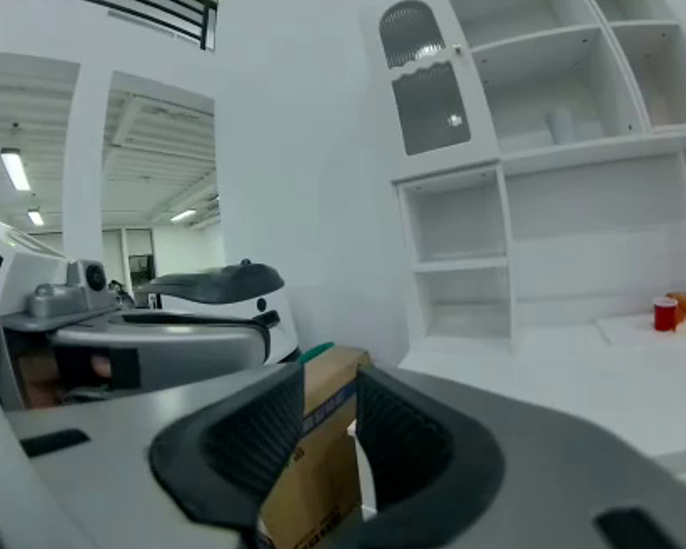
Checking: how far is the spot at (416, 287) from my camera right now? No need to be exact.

Roughly 718 mm.

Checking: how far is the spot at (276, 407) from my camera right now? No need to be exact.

Roughly 96 mm.

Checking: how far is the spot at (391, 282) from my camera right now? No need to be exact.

Roughly 987 mm.

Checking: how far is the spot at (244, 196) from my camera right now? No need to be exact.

Roughly 1404 mm.

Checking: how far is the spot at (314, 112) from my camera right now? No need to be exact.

Roughly 1046 mm.

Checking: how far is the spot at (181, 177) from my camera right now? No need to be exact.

Roughly 3231 mm.

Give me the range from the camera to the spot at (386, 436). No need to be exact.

Roughly 90 mm.

